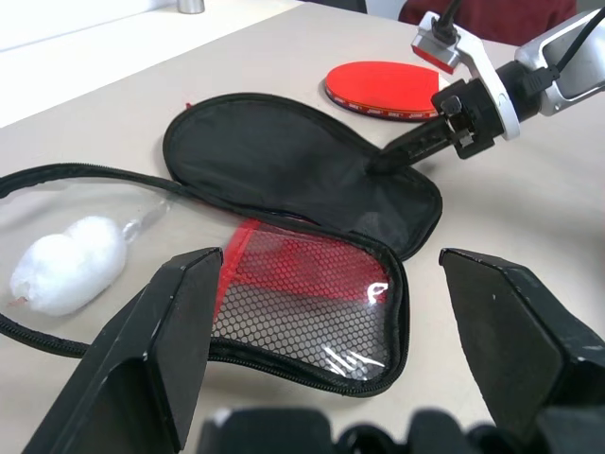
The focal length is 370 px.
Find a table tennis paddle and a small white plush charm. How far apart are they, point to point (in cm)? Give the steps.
Table tennis paddle: at (391, 90), depth ≈ 45.4 cm
Small white plush charm: at (68, 267), depth ≈ 19.4 cm
Offset across the image ≈ 30.0 cm
Depth offset = 45.4 − 19.4 = 26.0 cm
Straight-line distance = √(offset across the image² + depth offset²) = √(30.0² + 26.0²) = 39.7 cm
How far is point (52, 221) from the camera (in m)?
0.265
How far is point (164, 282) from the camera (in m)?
0.074
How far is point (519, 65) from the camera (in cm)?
26.2
